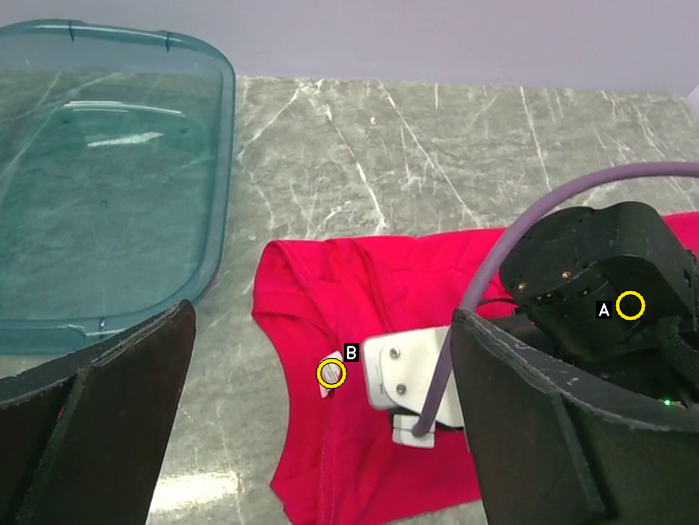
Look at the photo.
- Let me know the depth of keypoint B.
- 37.6 cm.
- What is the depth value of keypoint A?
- 20.3 cm.
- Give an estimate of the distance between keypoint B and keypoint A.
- 23.3 cm.
